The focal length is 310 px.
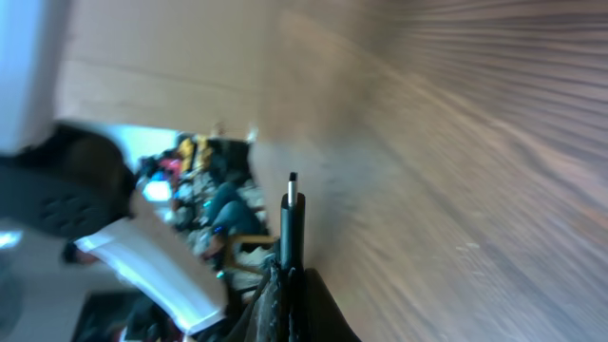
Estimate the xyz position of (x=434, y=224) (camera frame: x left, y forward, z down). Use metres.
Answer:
(-0.112, 0.259, 0.047)

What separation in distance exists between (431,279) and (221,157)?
11.037 feet

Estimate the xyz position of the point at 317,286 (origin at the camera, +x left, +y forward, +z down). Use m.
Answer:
(-0.004, 0.077, 0.029)

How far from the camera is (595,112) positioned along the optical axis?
163mm

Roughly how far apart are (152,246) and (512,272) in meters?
0.317

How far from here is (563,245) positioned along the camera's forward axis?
172mm

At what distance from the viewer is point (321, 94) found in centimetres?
49.0

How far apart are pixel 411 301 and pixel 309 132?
31.9 cm

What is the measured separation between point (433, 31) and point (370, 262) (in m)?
0.238

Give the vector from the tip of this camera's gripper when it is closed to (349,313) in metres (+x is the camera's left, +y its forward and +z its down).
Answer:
(-0.058, 0.274, 0.139)

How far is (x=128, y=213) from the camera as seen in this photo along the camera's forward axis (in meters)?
0.286

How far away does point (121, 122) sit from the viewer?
798 mm

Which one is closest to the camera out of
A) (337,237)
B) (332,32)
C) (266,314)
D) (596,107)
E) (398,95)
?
(266,314)

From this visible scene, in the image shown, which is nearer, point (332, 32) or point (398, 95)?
point (398, 95)

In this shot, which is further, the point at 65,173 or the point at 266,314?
the point at 65,173

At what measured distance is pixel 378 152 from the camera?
13.33 inches

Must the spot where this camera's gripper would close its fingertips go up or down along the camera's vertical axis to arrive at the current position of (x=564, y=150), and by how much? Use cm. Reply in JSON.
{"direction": "up", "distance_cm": 4.6}

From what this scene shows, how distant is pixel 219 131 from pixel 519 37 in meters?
0.791

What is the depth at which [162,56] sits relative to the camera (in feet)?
2.445

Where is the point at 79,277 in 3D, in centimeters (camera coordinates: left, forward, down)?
(284.2, 390.3, 138.8)

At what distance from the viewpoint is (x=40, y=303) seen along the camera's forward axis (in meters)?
3.762

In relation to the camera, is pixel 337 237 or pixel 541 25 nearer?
pixel 541 25

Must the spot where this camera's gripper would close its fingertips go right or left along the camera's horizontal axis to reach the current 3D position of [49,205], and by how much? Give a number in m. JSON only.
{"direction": "left", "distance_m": 0.200}

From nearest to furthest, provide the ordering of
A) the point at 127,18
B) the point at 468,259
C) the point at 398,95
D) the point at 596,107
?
the point at 596,107 → the point at 468,259 → the point at 398,95 → the point at 127,18

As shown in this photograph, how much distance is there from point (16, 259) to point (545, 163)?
16.544 ft

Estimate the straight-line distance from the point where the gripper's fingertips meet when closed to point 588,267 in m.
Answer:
0.167

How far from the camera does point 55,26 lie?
0.208m
